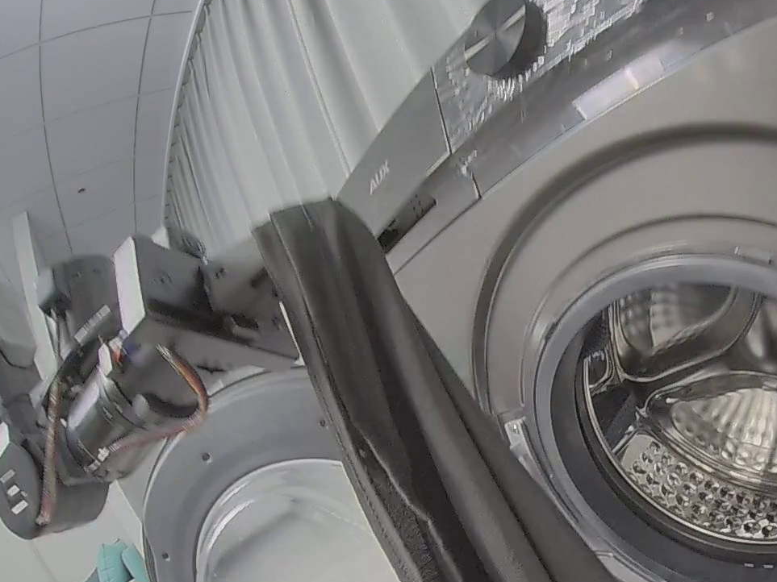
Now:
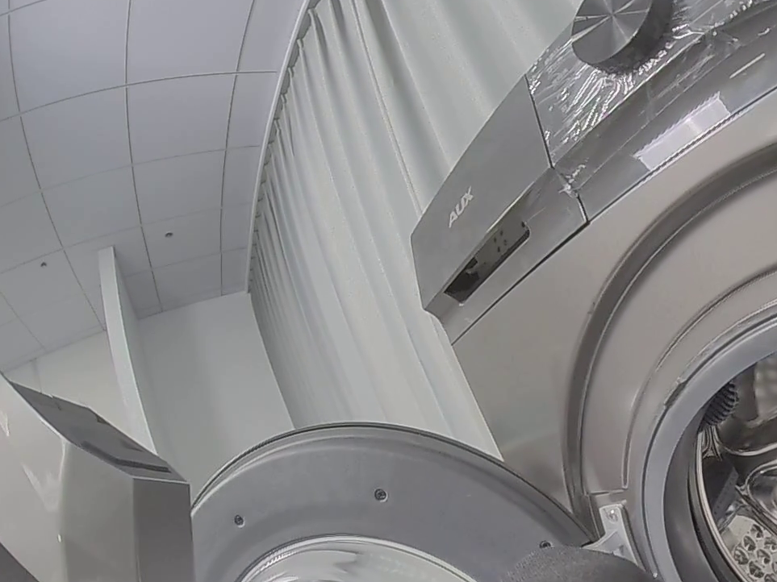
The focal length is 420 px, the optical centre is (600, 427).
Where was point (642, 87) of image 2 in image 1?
[518, 94]
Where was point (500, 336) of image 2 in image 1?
[417, 286]
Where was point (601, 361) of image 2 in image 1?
[498, 305]
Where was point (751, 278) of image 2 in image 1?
[602, 242]
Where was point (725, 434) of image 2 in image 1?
[626, 363]
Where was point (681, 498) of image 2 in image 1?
[571, 412]
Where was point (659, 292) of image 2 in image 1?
[538, 251]
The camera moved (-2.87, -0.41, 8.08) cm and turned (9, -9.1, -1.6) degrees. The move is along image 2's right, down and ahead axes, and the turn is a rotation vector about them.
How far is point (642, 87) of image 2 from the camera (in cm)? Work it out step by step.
Match in image 1: (518, 94)
Lens distortion: too large to triangulate
Depth by eye ≈ 17.1 cm
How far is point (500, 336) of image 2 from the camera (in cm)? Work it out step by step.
Match in image 1: (417, 286)
Lens distortion: too large to triangulate
Depth by eye ≈ 32.7 cm
